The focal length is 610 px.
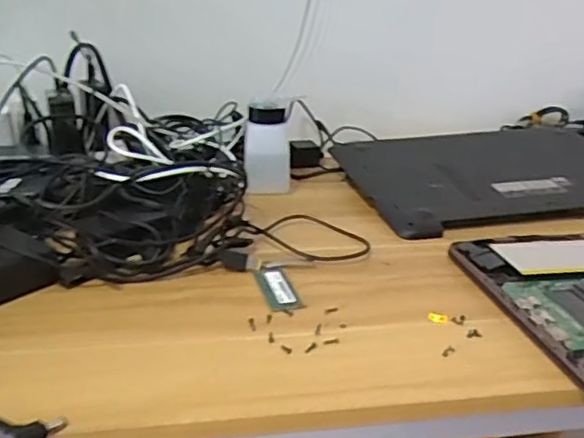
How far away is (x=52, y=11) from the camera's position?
0.879 metres

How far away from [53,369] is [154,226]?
17.4 cm

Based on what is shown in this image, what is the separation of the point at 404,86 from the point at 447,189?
518mm

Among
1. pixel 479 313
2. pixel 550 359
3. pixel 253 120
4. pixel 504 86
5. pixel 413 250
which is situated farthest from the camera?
pixel 504 86

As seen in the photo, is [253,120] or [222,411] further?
[253,120]

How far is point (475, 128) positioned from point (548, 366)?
845 millimetres

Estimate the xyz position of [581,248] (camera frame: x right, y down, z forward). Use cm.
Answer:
(26.6, 2.7, 55.8)

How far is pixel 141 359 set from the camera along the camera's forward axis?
0.416 meters

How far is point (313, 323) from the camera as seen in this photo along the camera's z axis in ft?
1.511

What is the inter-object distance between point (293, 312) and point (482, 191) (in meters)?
0.320

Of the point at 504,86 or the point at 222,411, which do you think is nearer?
the point at 222,411

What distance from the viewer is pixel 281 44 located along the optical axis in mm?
954

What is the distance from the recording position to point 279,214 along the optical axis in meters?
0.664

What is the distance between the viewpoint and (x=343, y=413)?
375mm

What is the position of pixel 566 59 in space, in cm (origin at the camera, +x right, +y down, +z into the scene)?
(46.1, -26.7, 101.8)

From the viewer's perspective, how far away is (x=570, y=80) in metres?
1.057

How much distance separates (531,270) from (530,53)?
2.079 ft

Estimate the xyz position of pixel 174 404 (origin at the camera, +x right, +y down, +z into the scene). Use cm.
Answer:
(-7.2, 11.4, 37.3)

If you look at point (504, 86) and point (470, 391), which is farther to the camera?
point (504, 86)

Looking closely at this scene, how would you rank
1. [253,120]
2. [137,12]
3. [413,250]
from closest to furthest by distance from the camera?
[413,250], [253,120], [137,12]

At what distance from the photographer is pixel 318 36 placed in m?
1.071

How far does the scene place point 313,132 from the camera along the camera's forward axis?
0.911 m

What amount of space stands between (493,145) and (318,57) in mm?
401
